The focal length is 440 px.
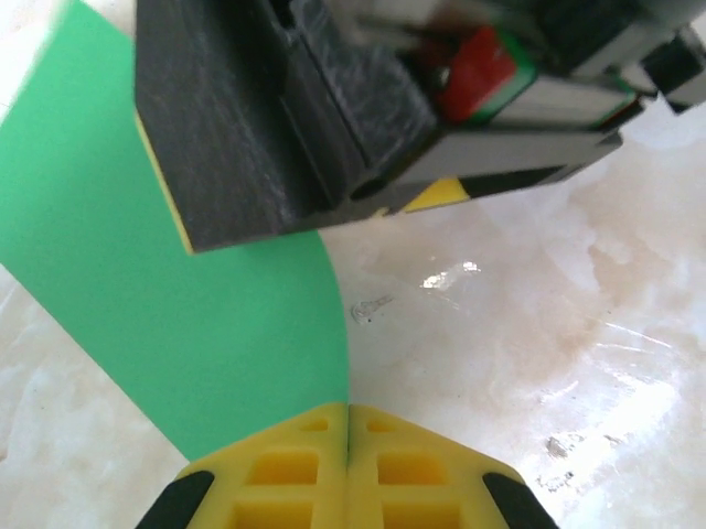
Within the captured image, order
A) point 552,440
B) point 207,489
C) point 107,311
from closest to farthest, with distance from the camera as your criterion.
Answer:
point 207,489
point 552,440
point 107,311

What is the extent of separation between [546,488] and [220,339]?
0.112m

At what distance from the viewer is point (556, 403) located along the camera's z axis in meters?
0.131

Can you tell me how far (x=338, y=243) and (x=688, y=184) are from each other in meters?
0.111

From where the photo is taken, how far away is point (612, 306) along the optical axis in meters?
0.132

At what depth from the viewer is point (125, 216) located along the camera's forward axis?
155 millimetres

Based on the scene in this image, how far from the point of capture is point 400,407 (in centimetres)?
13.6

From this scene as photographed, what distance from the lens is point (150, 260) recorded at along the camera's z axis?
5.99 inches

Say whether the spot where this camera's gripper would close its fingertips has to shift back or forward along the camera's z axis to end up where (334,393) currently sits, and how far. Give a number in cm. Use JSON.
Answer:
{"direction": "forward", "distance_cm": 4.6}

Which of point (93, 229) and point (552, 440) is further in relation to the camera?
point (93, 229)

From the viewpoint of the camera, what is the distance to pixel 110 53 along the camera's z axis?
163mm

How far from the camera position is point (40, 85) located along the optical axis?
16.5 centimetres

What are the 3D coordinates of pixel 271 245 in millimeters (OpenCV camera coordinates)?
(-25, -8, 146)

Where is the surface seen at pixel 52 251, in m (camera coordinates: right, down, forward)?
(-0.107, -0.006, 0.157)

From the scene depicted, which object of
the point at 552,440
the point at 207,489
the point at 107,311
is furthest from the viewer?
the point at 107,311

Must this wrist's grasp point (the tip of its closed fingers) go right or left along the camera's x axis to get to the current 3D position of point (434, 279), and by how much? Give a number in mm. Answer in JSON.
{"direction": "right", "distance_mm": 27}

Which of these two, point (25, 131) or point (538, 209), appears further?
point (25, 131)

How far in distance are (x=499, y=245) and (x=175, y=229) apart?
0.110 meters

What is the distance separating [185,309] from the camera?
14.9 centimetres

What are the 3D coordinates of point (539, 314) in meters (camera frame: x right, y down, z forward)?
(0.060, 0.014, 0.134)

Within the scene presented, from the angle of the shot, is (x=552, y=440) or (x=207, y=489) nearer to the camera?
(x=207, y=489)

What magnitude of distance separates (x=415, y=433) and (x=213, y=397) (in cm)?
9.0

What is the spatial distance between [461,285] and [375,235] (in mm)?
32

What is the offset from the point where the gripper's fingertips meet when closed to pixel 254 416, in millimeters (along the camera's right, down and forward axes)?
(-31, 14, 48)

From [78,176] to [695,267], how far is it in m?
0.209

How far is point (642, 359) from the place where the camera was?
0.424ft

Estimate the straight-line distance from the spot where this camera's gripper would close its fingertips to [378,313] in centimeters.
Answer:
5.2
